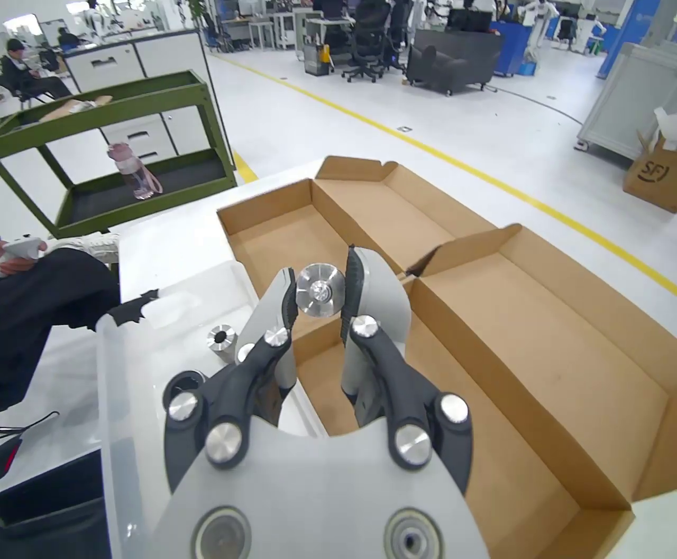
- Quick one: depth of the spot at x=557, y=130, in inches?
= 82.4
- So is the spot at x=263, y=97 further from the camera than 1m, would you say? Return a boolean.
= True
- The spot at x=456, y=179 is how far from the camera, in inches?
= 65.7
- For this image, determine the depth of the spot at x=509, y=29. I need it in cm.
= 259.5
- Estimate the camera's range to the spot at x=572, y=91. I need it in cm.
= 277.5
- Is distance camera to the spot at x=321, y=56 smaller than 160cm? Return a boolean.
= False
